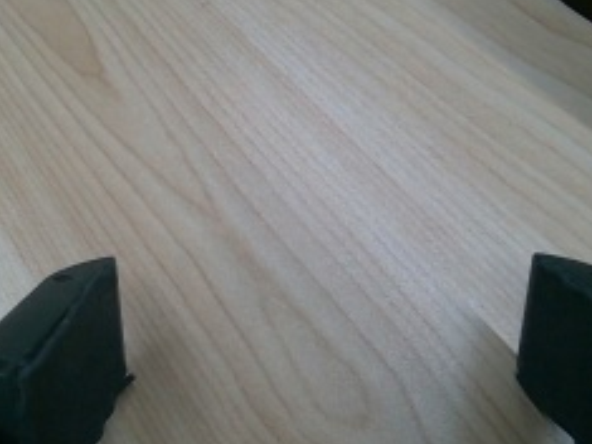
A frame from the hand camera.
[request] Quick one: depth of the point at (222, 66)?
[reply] 143 mm.
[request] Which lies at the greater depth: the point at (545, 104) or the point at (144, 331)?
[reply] The point at (545, 104).
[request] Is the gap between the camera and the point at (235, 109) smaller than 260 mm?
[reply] Yes.
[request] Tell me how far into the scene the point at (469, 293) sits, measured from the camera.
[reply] 110 mm.
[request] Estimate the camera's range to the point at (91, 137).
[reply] 129 mm.
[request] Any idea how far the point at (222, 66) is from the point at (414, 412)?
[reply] 96 mm.
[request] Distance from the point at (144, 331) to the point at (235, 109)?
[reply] 59 mm.
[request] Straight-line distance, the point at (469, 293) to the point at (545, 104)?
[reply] 58 mm.
